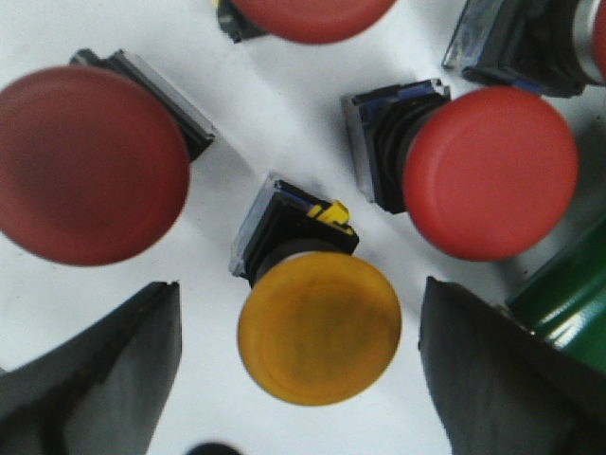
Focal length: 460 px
Q: Would 'it's to the right of the red-capped button at pixel (304, 21)' be a correct hint for locating the red button at pixel (96, 163) in this photo?
A: no
Q: If pixel rows were numbered from the bottom of the photo upward, which of the red button at pixel (96, 163) or the yellow button at pixel (318, 331) would sit on a higher-numbered row?
A: the red button
Q: A box must be placed so both the yellow button at pixel (318, 331) and the red button at pixel (96, 163) are to its right in the image. Which one should it sit just beside, the yellow button at pixel (318, 331) or the red button at pixel (96, 163)?
A: the red button
